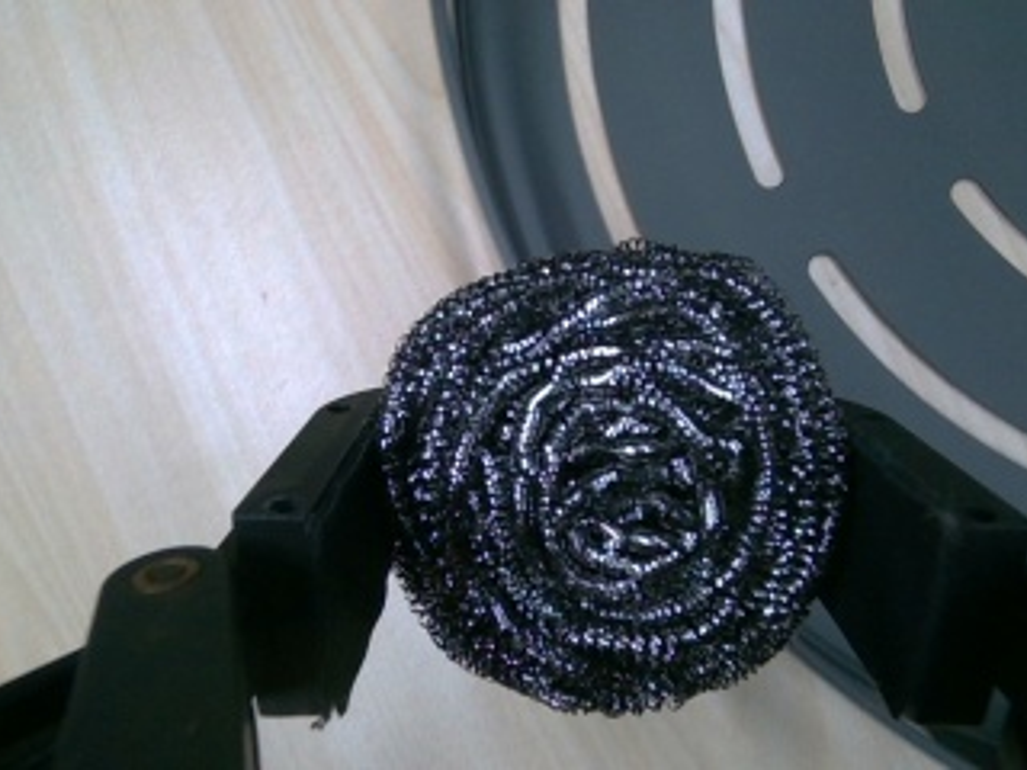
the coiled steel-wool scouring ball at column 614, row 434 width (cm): 5
